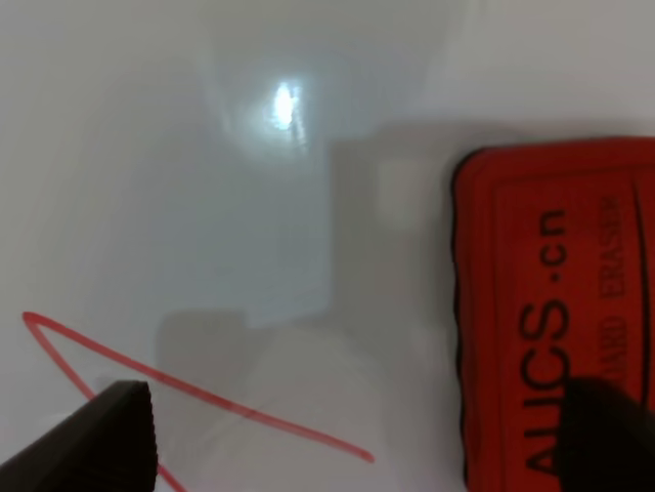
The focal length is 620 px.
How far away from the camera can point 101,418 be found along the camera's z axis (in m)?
0.096

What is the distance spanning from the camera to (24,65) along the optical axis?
160 mm

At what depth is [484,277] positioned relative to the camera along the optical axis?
0.540 feet

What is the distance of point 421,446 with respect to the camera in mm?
183

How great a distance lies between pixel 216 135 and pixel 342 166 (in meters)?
0.035

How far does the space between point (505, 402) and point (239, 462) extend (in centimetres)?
7.7

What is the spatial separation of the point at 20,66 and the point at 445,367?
14.0cm

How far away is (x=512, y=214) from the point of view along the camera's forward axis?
0.162m

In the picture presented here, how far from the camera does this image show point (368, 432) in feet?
0.593

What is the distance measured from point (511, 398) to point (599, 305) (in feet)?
0.110

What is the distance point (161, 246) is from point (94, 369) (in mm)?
40

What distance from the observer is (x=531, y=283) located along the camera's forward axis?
164mm

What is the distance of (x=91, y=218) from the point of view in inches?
6.61

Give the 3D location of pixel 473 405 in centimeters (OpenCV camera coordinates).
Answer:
(4.1, 4.5, 17.2)

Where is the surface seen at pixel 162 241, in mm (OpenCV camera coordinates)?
(-44, 0, 169)

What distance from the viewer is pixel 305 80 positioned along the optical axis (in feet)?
0.553

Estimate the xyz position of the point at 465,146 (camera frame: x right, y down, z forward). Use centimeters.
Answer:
(3.9, -2.7, 17.5)

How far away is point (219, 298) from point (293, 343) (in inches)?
0.95
